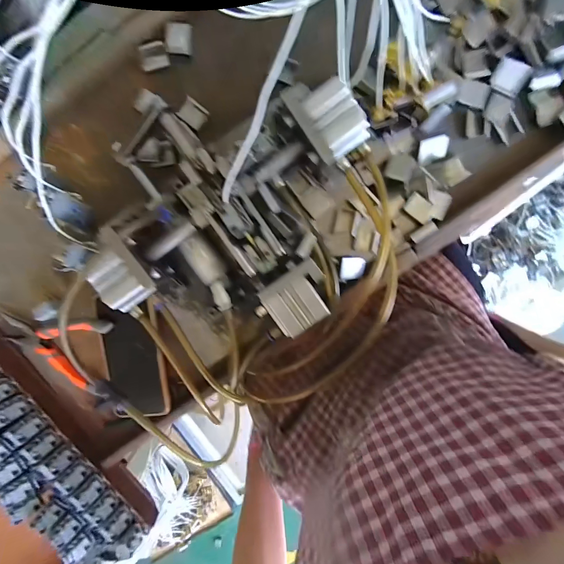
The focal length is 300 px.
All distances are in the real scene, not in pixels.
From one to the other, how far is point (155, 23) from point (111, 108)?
108 millimetres

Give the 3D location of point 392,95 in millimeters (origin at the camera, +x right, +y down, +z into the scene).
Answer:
(126, -213, 345)

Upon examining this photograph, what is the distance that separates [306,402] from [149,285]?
0.781 ft

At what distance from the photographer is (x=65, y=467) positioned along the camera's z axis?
0.380 metres

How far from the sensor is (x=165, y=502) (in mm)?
1045

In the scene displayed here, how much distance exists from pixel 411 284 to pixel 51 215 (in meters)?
0.451

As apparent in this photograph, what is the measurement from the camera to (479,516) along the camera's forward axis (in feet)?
0.538

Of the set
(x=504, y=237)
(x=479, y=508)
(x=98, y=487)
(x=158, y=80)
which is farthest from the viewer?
(x=504, y=237)

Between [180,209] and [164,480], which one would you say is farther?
[164,480]

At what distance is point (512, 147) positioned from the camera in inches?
14.27

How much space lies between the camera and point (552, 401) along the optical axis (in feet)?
0.668

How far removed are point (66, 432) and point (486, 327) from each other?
1.838 ft

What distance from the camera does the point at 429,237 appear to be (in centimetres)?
36.3

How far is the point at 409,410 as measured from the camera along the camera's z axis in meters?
0.242

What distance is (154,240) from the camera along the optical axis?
1.088ft

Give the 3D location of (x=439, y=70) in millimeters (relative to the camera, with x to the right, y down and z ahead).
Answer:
(182, -245, 349)

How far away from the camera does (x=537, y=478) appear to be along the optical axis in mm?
169

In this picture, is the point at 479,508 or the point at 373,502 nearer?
the point at 479,508

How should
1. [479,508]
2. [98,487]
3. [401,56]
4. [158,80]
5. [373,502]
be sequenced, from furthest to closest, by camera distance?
[98,487] → [158,80] → [401,56] → [373,502] → [479,508]

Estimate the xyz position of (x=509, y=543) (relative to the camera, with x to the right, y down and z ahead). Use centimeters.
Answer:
(11.5, 13.2, 15.2)

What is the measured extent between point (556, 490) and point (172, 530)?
1362 mm

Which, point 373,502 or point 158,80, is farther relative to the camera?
point 158,80

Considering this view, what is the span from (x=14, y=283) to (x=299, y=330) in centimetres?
38.6
